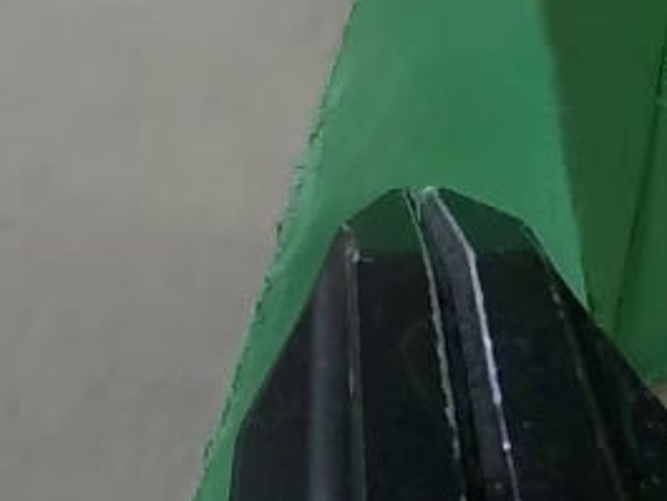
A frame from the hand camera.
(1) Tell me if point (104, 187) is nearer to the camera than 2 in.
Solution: no
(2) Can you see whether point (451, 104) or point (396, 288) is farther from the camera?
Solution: point (451, 104)
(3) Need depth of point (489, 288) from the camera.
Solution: 2.8 in
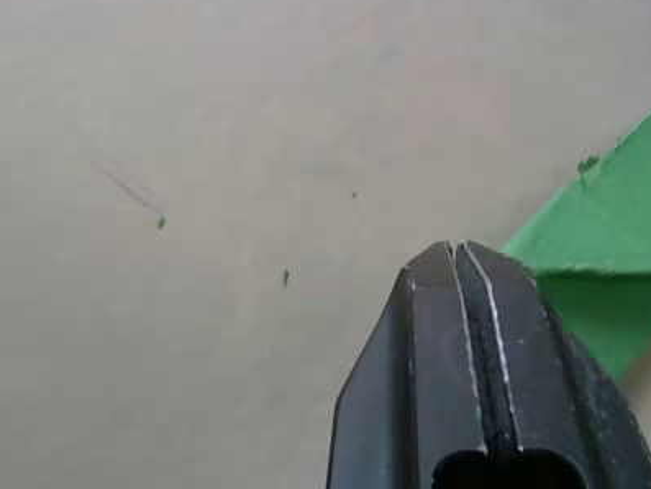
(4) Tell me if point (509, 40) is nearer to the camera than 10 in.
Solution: yes
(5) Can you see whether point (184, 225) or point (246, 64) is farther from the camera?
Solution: point (246, 64)
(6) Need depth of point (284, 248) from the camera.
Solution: 5.3 in
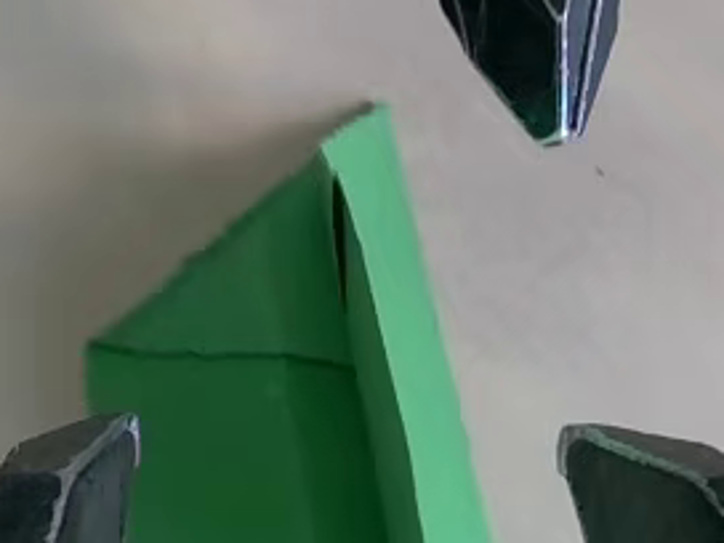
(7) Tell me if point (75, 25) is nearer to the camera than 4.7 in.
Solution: no
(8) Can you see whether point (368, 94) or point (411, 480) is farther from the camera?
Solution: point (368, 94)
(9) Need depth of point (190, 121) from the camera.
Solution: 8.3 in
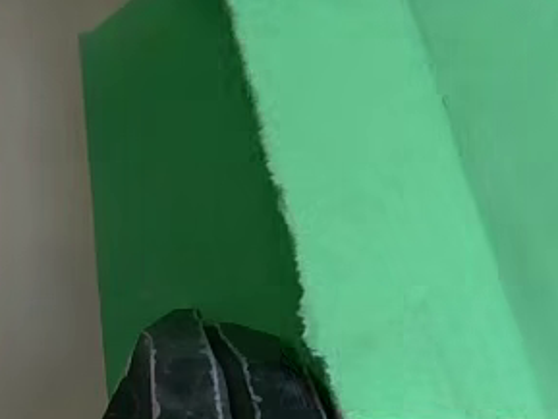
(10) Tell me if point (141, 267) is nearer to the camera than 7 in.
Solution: yes
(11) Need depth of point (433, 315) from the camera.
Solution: 3.8 in
